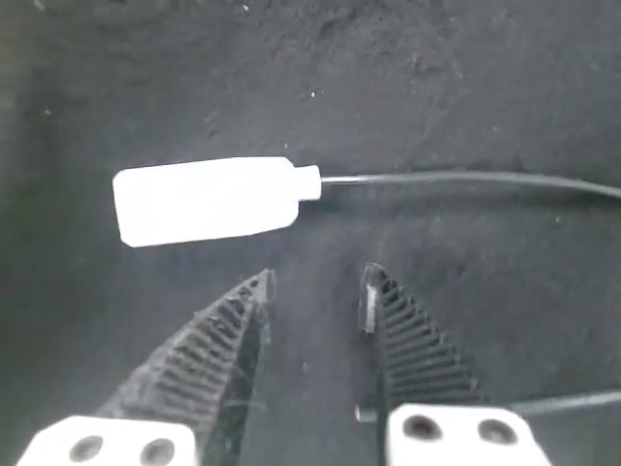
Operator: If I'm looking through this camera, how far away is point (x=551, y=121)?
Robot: Approximately 14.7 cm.
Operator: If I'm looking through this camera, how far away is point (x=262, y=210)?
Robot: Approximately 13.2 cm.
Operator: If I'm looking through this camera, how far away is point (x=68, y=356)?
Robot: Approximately 15.5 cm.
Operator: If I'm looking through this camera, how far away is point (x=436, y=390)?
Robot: Approximately 8.8 cm.
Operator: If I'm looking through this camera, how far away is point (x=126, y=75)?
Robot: Approximately 14.0 cm.
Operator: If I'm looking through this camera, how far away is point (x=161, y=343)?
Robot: Approximately 15.5 cm.
